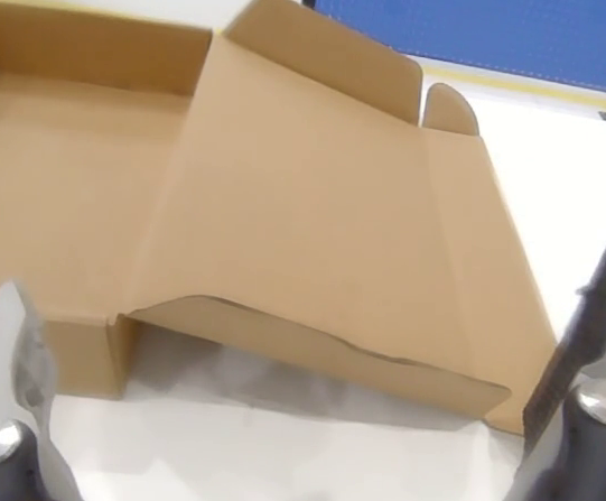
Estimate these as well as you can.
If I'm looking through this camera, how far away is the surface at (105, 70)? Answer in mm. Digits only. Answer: 491
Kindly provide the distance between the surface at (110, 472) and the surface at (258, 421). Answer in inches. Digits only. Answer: 3.0
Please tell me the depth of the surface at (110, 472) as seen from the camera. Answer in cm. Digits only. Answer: 26.2
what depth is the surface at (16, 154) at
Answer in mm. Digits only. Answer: 418
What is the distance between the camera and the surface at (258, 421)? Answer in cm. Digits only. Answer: 29.1
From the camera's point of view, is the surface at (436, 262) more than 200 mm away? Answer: yep
